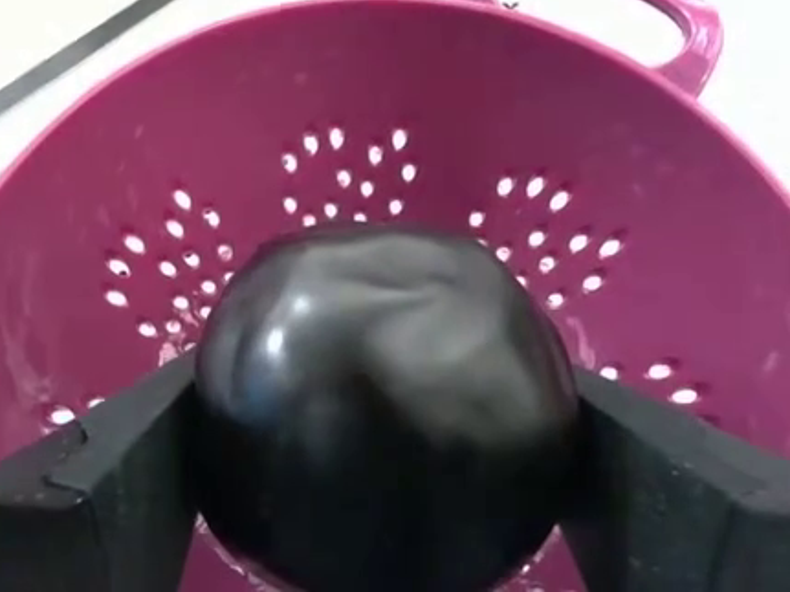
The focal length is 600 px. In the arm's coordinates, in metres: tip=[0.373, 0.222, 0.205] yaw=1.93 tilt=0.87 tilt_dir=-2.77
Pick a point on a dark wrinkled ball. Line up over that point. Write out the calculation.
Dark wrinkled ball: pixel (389, 402)
Where the gripper would land: (369, 371)
Offset right in the image ≈ 0.000 m
Offset up in the image ≈ -0.017 m
Image right, in the arm's axes = (cos(yaw), sin(yaw)) = (cos(1.93), sin(1.93)) = (-0.352, 0.936)
Image up, in the arm's axes = (-sin(yaw), cos(yaw)) = (-0.936, -0.352)
Move = offset right × image right + offset up × image up = 0.000 × (-0.352, 0.936) + (-0.017) × (-0.936, -0.352) = (0.016, 0.006) m
New position = tip + move = (0.373, 0.222) + (0.016, 0.006) = (0.389, 0.228) m
Distance to move = √(0.016² + 0.006²) = 0.017 m
Lined up before the move (within 0.02 m)? 0.017 < 0.02, so yes
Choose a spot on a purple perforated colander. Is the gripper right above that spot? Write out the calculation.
Purple perforated colander: pixel (376, 109)
Where the gripper would land: (369, 371)
Offset right in the image ≈ 0.005 m
Offset up in the image ≈ 0.065 m
Image right, in the arm's axes = (cos(yaw), sin(yaw)) = (cos(1.93), sin(1.93)) = (-0.352, 0.936)
Image up, in the arm's axes = (-sin(yaw), cos(yaw)) = (-0.936, -0.352)
Move = offset right × image right + offset up × image up = 0.005 × (-0.352, 0.936) + 0.065 × (-0.936, -0.352) = (-0.063, -0.018) m
New position = tip + move = (0.373, 0.222) + (-0.063, -0.018) = (0.310, 0.204) m
Distance to move = √((-0.063)² + (-0.018)²) = 0.066 m
Lined up (within 0.02 m)? 0.066 ≥ 0.02, so no
